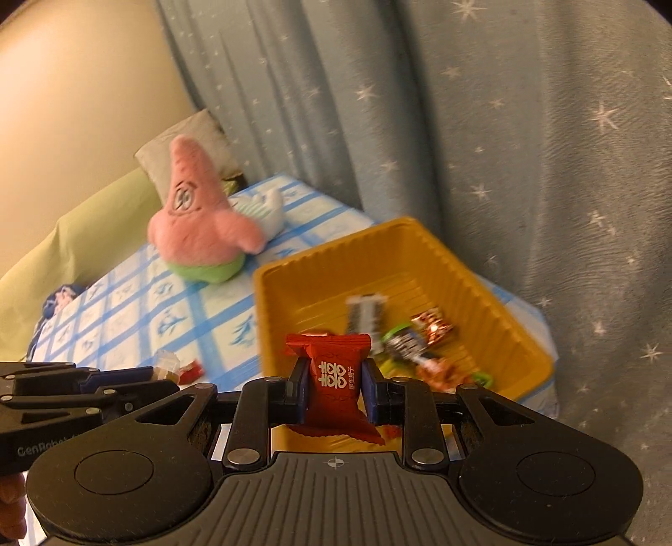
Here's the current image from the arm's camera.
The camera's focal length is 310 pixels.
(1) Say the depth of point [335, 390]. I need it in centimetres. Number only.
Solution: 12.1
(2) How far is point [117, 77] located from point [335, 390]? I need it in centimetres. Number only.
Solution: 183.9
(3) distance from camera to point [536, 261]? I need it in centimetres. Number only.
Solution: 30.8
